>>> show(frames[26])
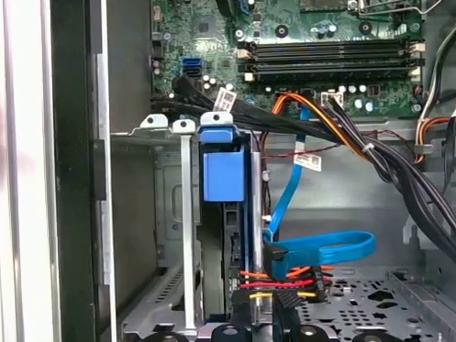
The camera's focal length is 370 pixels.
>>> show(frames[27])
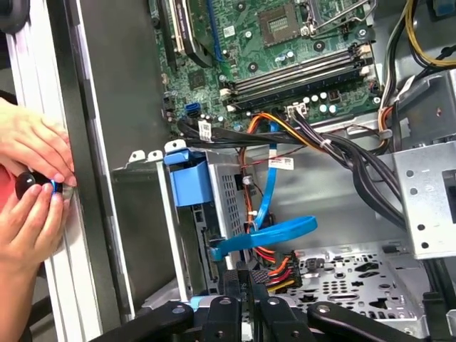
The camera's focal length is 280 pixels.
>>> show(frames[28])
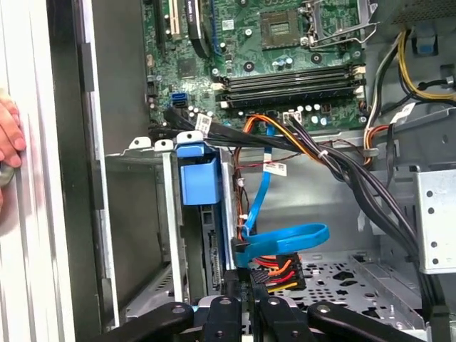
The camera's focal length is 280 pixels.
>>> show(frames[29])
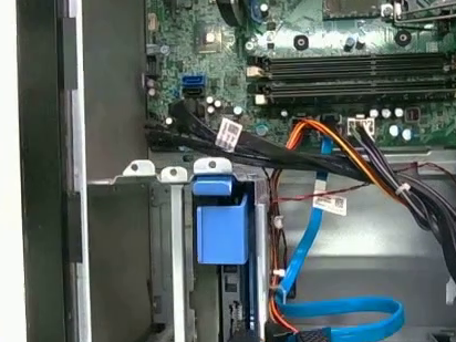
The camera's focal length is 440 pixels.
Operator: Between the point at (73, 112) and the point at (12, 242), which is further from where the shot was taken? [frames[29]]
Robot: point at (12, 242)
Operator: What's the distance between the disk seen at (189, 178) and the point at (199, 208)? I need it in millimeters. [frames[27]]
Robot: 24
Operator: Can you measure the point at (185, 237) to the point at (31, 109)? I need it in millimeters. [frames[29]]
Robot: 89
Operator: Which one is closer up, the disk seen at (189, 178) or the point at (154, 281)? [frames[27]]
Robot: disk seen at (189, 178)
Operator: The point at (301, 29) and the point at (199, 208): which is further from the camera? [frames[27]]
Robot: point at (301, 29)
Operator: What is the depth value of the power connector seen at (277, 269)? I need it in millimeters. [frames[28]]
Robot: 184
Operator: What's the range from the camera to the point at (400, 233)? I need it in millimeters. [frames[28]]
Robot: 200
